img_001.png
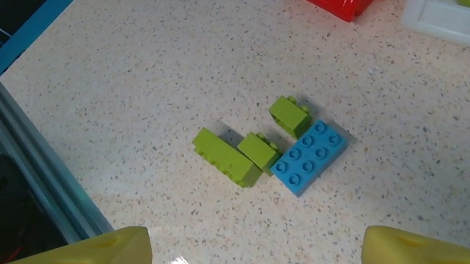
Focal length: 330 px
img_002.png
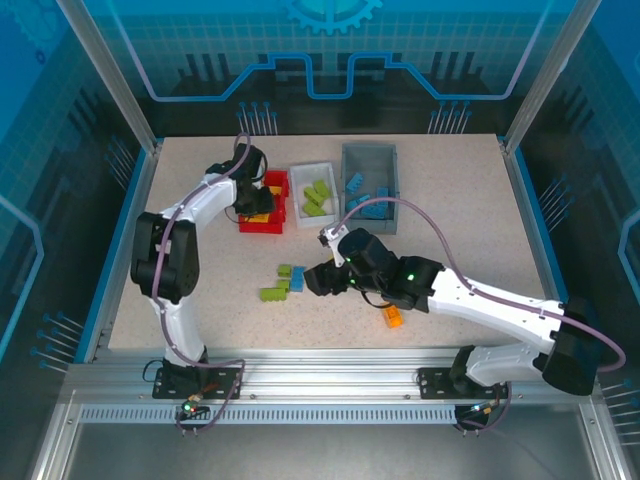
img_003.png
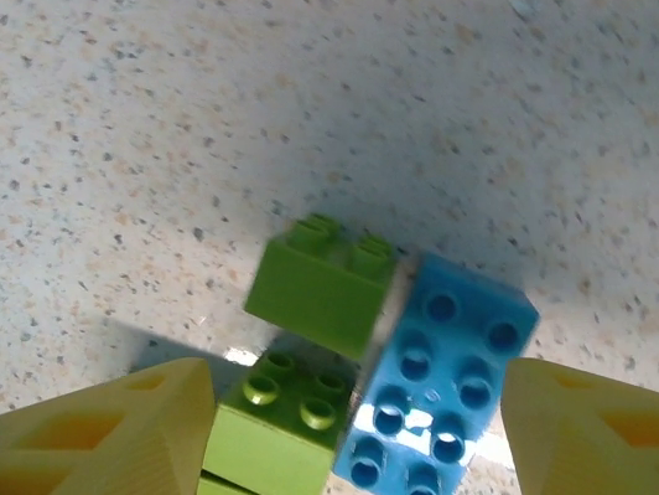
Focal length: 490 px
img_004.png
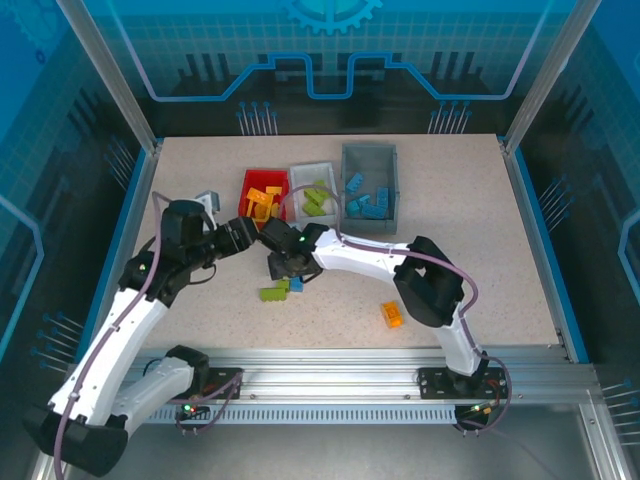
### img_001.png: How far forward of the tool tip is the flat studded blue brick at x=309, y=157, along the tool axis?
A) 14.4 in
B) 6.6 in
B)

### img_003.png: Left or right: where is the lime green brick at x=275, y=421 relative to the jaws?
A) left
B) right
A)

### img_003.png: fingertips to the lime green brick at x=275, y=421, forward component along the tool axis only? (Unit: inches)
0.6 in

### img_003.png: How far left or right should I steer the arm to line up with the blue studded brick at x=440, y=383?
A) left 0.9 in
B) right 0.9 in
B)

